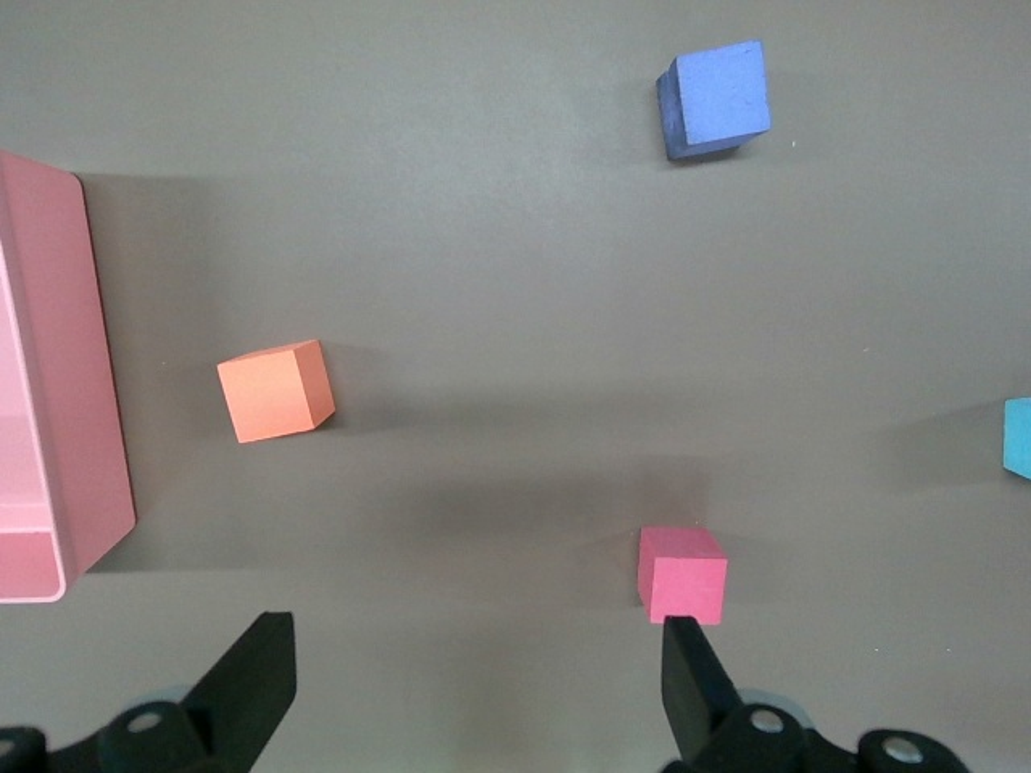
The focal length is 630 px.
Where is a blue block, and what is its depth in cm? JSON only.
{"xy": [714, 108], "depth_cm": 42.4}
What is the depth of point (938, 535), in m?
0.556
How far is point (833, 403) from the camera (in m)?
0.529
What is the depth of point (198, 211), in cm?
49.1
